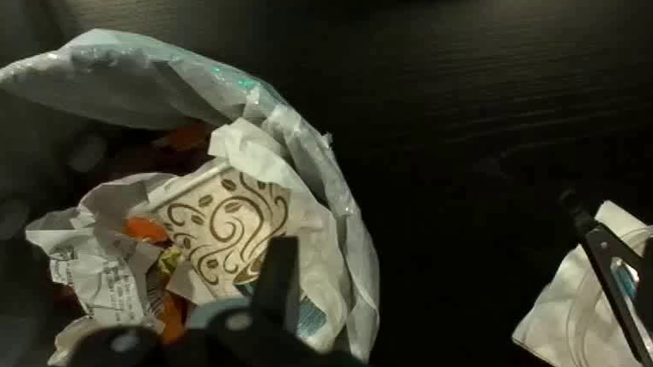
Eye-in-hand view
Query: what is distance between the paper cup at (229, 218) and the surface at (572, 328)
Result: approx. 40.6 centimeters
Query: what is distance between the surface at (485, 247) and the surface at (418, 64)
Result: approx. 18.9 centimeters
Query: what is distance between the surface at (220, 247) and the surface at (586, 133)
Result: approx. 40.6 centimeters
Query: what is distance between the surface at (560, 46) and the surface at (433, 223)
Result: approx. 20.4 centimeters
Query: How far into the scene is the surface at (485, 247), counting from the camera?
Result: approx. 61.2 centimeters
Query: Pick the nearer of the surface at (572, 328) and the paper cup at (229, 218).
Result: the paper cup at (229, 218)
